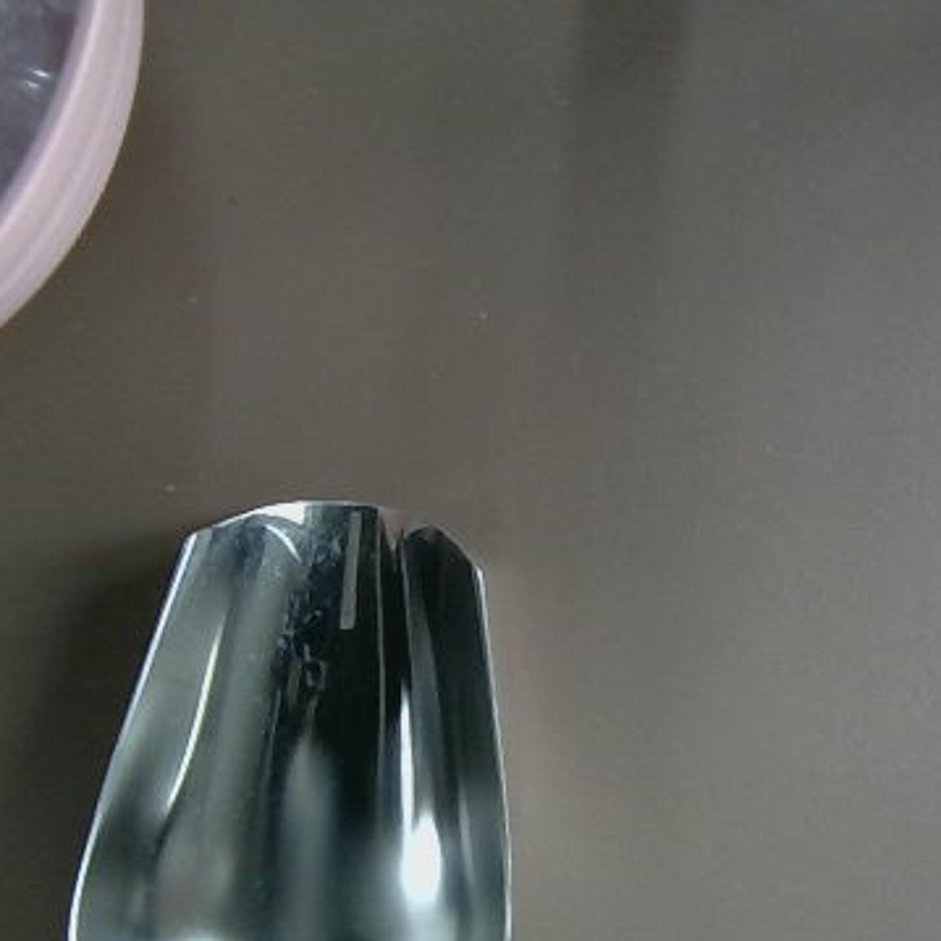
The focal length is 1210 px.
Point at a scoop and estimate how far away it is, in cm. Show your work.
Location: (292, 916)
Opposite edges: (95, 824), (507, 937)
Apparent size = √((507 − 95)² + (937 − 824)²) = 427 px
Physical size ≈ 9.9 cm
Depth = focal length × physical size ÷ apparent size = 1210 × 9.9 ÷ 427 = 28.1 cm
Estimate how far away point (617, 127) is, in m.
0.308
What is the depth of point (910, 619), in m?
0.322
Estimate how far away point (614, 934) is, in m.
0.323
